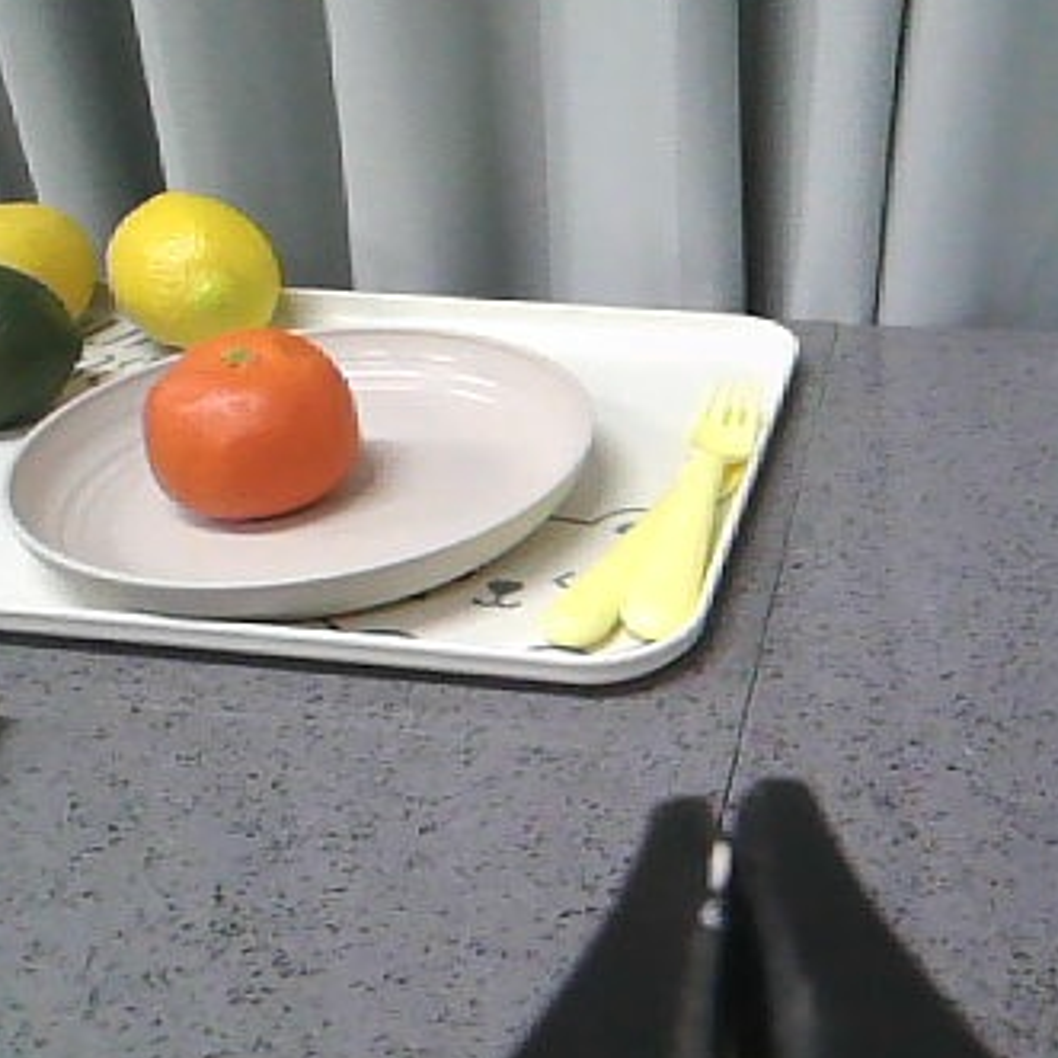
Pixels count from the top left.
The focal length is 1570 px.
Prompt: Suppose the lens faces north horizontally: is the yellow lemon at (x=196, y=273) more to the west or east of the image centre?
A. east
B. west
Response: B

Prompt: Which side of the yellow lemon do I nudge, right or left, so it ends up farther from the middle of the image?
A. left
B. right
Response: B

